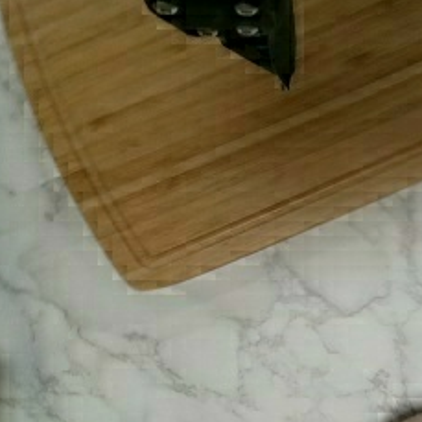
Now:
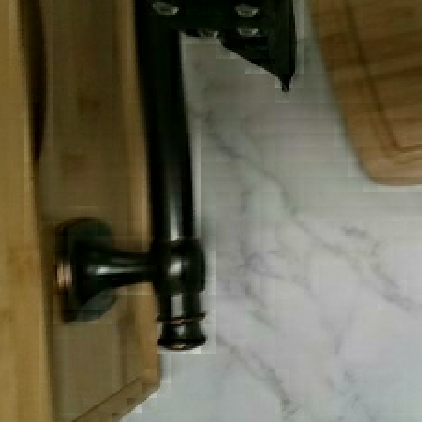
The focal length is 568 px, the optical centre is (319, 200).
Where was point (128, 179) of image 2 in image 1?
out of view
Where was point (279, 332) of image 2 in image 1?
out of view
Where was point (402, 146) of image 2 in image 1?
[153, 254]
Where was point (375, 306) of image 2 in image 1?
[165, 399]
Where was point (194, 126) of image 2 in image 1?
out of view
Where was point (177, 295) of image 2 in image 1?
out of view
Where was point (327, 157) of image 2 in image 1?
[98, 275]
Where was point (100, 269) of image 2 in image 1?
out of view
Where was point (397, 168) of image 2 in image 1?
[152, 274]
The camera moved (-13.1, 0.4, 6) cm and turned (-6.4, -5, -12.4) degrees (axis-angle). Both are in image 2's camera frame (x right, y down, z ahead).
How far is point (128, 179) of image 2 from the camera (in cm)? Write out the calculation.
In image 1: out of view, so can't triangulate
Depth: about 34.9 cm
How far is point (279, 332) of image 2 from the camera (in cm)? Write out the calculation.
In image 1: out of view, so can't triangulate
Depth: about 37.2 cm
